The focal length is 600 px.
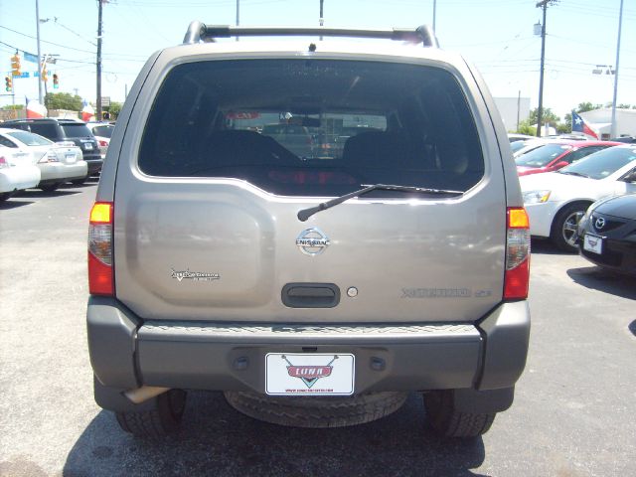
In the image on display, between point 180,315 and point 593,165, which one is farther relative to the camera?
point 593,165

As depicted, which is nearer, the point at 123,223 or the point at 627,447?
the point at 123,223

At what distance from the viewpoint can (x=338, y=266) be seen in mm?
2369

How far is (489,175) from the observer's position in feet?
8.12

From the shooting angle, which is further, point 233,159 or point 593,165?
point 593,165

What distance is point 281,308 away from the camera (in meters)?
2.39

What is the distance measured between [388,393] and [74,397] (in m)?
1.95

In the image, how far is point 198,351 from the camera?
2.33 m

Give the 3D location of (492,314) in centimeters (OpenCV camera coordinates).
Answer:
(71, 31, 244)

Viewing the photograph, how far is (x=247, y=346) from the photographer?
7.64ft

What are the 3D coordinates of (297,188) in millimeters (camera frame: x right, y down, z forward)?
(-82, -202, 2428)

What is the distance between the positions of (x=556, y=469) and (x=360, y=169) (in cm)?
172

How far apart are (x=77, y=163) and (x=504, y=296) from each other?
46.2ft

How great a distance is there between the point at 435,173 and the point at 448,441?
4.78ft

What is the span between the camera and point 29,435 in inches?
123

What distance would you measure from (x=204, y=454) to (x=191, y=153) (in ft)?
4.84

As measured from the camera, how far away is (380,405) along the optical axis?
9.49ft

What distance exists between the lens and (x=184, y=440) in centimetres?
309

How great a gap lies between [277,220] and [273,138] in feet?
1.99

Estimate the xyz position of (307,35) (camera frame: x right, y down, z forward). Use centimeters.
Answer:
(-6, -116, 345)

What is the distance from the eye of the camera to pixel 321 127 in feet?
9.23

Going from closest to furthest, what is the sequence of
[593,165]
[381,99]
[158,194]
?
[158,194]
[381,99]
[593,165]

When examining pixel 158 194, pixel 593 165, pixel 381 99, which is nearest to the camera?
pixel 158 194
